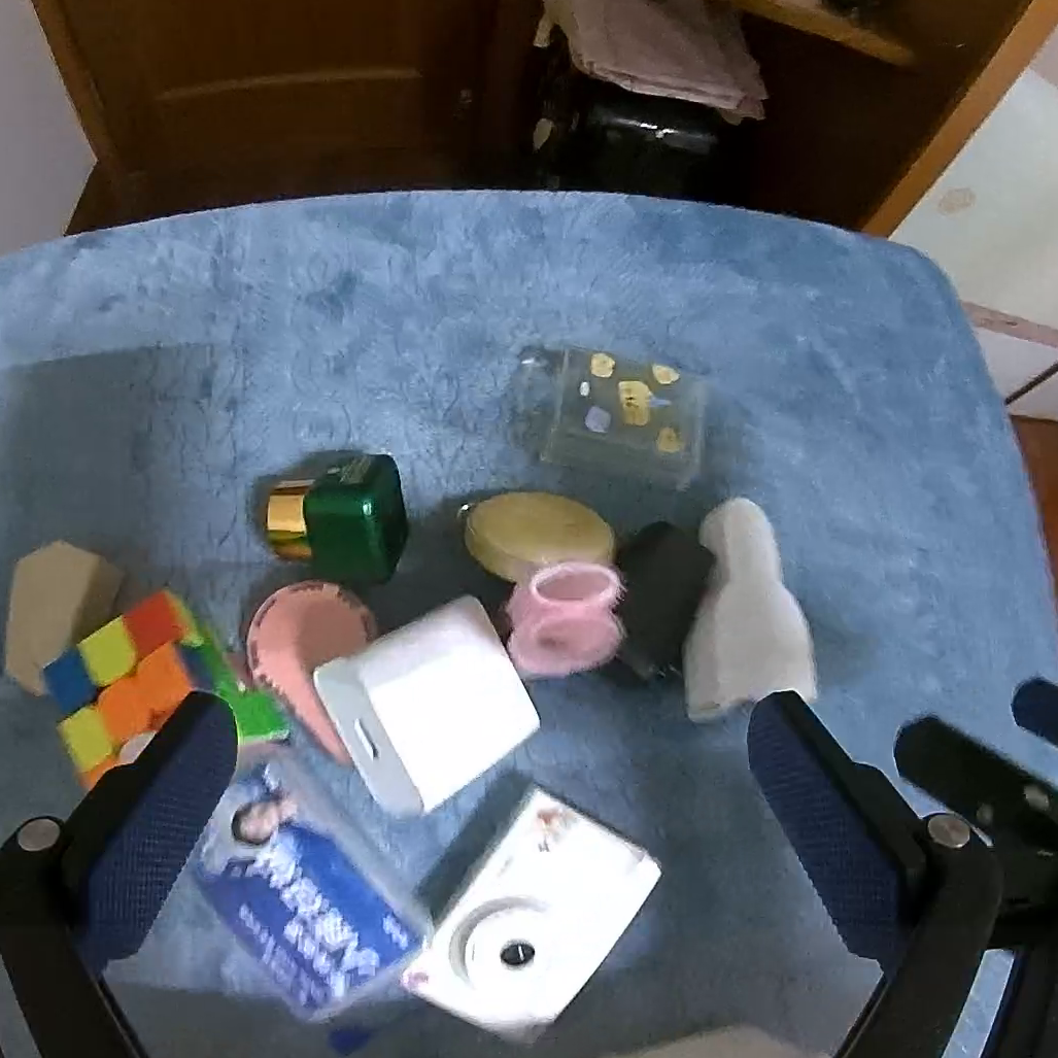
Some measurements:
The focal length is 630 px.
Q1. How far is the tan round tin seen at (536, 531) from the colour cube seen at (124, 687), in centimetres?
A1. approx. 15.2 cm

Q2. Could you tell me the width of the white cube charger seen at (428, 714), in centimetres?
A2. approx. 6.1 cm

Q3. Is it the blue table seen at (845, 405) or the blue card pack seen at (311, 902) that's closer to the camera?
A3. the blue card pack

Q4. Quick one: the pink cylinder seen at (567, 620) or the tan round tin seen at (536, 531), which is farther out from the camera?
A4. the tan round tin

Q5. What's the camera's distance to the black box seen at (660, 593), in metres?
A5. approx. 0.224 m

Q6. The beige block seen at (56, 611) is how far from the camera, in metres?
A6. approx. 0.197 m

